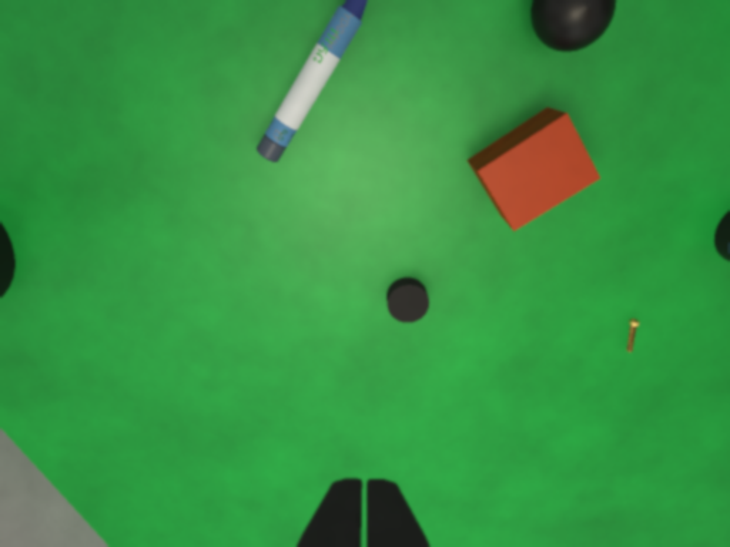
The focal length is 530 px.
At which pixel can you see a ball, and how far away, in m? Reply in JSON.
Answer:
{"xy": [571, 22], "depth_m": 0.251}

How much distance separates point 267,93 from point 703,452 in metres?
0.403

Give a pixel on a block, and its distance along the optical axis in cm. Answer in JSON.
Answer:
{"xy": [533, 167], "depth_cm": 28.3}

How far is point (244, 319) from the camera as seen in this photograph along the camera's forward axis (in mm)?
352

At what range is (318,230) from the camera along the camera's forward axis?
0.329 metres

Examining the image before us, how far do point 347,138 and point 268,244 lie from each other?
0.267ft

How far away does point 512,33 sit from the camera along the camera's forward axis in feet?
0.941

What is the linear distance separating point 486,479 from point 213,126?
32.0cm

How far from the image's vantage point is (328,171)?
0.315 metres

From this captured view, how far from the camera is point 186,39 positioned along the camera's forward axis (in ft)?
0.938

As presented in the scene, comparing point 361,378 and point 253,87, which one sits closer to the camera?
point 253,87

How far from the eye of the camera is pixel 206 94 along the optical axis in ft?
0.975

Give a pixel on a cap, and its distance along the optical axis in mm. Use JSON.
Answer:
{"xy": [407, 299], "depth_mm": 334}

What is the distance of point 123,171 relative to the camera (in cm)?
31.3

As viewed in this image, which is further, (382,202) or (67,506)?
(67,506)

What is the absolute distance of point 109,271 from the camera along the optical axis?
0.338m

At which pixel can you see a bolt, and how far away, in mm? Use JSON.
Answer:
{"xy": [632, 334], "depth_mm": 355}

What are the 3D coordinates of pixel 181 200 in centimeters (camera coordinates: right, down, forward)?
(-11.0, -4.4, 32.0)

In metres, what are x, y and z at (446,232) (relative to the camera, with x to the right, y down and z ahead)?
(0.051, -0.025, 0.330)

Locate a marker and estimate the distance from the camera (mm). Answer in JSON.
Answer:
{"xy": [311, 79], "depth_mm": 281}

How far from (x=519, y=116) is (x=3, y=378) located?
381 mm

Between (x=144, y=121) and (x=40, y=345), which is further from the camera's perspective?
(x=40, y=345)
